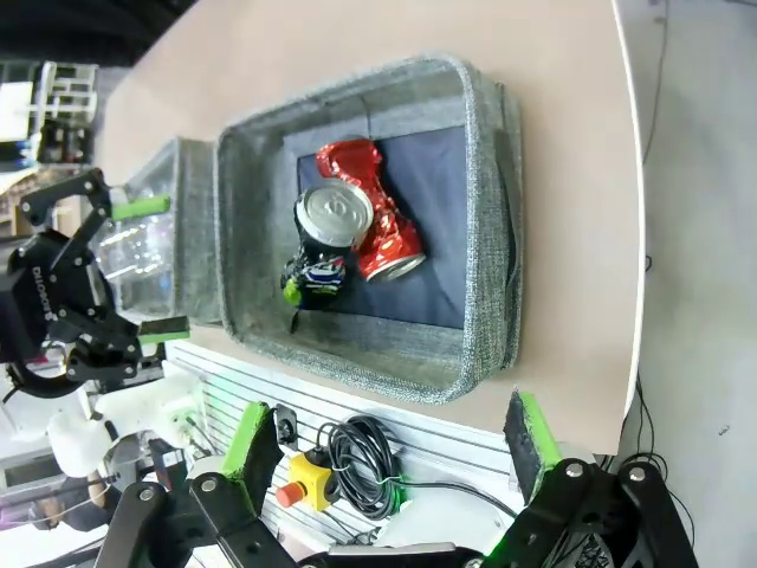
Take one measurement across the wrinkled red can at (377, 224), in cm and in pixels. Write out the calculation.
Real size ≈ 12.4 cm
Endpoints: (343, 141), (398, 275)
Size in the image = sqrt((398 - 343)^2 + (275 - 141)^2) = 145 px
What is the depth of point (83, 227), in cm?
22.2
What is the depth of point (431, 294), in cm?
35.0
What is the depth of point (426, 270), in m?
0.350
